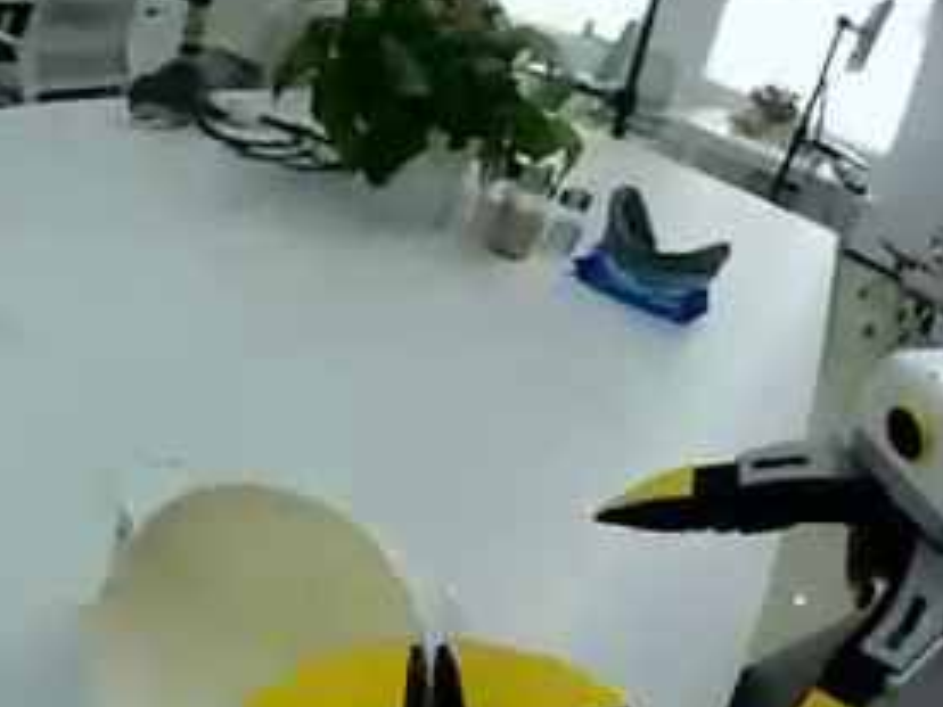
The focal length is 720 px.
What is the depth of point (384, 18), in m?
0.813
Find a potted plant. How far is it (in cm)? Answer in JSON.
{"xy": [418, 80], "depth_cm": 79.5}
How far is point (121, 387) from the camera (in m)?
0.492
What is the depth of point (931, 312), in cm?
341.8
